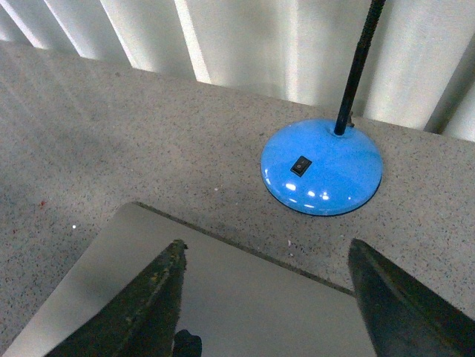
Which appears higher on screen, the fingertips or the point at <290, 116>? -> The point at <290, 116>.
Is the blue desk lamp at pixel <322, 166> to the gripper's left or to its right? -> Right.
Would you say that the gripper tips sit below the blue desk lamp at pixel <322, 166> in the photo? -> Yes.
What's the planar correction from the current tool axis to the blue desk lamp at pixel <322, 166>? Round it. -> Right: 3 inches, down: 3 inches.
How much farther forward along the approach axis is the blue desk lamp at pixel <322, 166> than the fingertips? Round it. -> 8 inches.
